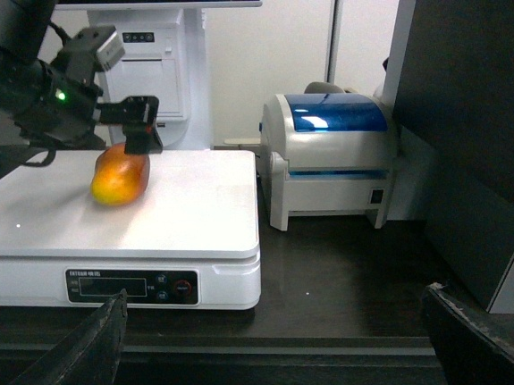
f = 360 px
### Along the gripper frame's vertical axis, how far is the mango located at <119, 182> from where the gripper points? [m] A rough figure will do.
Move the gripper 0.09 m down.

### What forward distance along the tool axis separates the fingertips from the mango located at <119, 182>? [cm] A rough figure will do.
Approximately 29 cm.

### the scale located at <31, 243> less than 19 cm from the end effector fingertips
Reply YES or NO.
NO

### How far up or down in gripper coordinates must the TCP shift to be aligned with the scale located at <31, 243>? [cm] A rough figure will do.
It's 13 cm down.

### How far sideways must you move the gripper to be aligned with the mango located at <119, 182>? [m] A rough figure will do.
For the mango located at <119, 182>: 0.14 m left.

